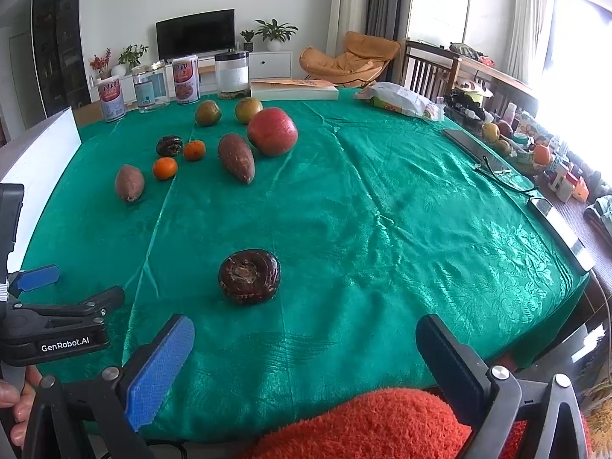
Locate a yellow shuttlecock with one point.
Not visible
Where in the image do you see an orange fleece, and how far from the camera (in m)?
(355, 437), 0.10 m
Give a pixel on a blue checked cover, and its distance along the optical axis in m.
Not in the image
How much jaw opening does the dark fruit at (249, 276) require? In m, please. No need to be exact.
0.05
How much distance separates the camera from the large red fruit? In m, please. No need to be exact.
0.31
